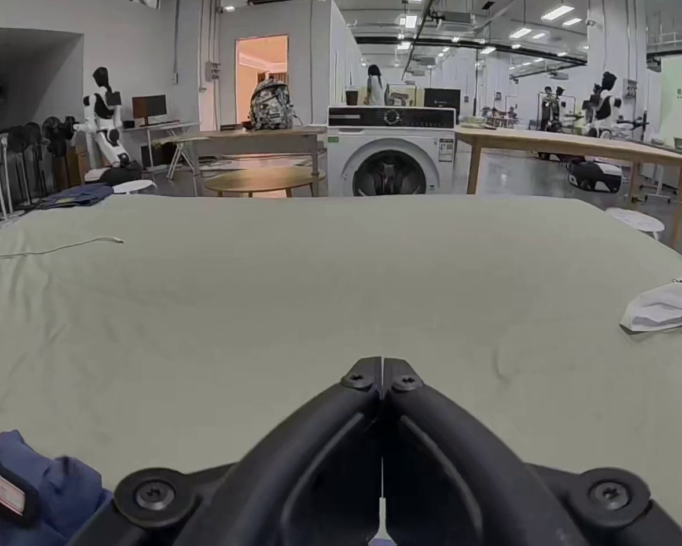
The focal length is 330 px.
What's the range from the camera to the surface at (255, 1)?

Approx. 473.1 centimetres.

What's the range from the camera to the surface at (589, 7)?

Approx. 365.2 centimetres.

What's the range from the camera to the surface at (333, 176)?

Approx. 149.1 centimetres.

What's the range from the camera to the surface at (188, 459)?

Approx. 25.6 centimetres.

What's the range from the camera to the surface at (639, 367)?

Approx. 27.9 centimetres.

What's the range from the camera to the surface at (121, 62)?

Approx. 394.1 centimetres.

